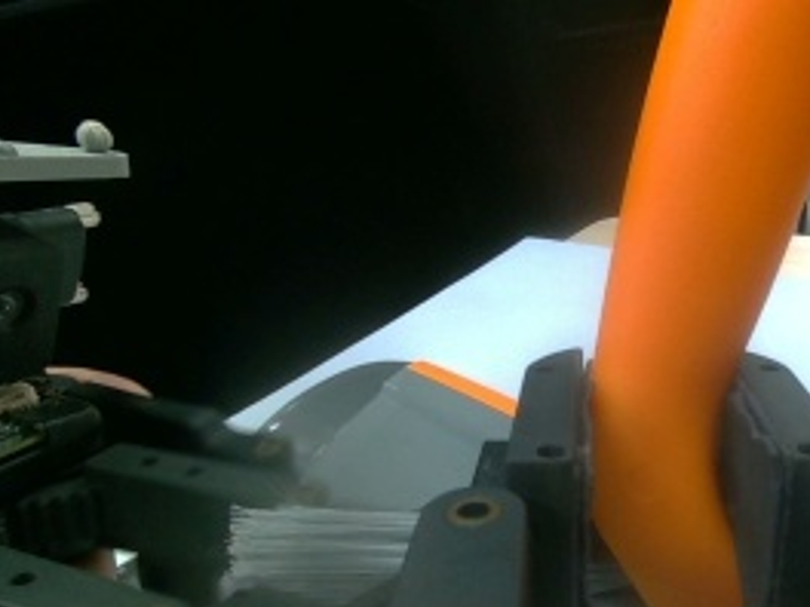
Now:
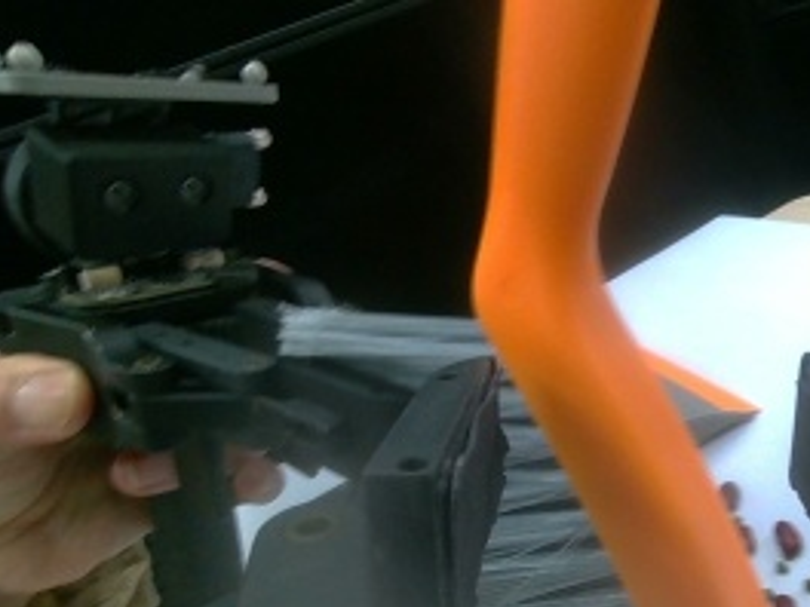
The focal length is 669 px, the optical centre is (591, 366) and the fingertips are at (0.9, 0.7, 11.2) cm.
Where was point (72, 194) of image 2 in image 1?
out of view
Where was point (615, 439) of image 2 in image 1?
[645, 532]
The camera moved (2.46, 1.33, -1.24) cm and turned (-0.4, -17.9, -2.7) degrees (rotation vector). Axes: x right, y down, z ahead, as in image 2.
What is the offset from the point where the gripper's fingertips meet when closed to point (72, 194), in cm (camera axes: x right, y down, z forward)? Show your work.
Same point in image 1: out of view, so can't triangulate
Estimated depth ≈ 16.8 cm
Right of the camera ≈ -13.2 cm
Down from the camera ≈ -4.4 cm
Offset = (right, down, depth) − fingertips = (-13.2, -4.4, 16.8) − (0.9, 0.7, 11.2) = (-14.1, -5.1, 5.6) cm
Is that point where the fingertips would close? no
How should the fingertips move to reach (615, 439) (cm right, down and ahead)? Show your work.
Same point in image 1: (645, 532)
Lens distortion: small
Corrected for the turn = (645, 532) rotated by (0.4, 17.9, 2.7) degrees = (859, 547)
Disparity in x = 859 − 615 = 244 px
Pixels from centre = 859 − 591 = 268 px
Depth = (focal length × move right − pixels from centre × move ahead) ÷ disparity = (669 × 2.46 − 268 × (-1.24)) ÷ 244 = (1645.74 − (-332.32)) ÷ 244 = 1978.06 ÷ 244 = 8.1 cm
Right of the camera = (x − centre x) × depth ÷ focal length = (615 − 591) × 8.1 ÷ 669 = 0.3 cm
Down from the camera = (y − centre y) × depth ÷ focal length = (439 − 366) × 8.1 ÷ 669 = 0.9 cm
Offset = (right, down, depth) − fingertips = (0.3, 0.9, 8.1) − (0.9, 0.7, 11.2) = (-0.6, 0.2, -3.1) cm
Is that point where the fingertips would close? maybe
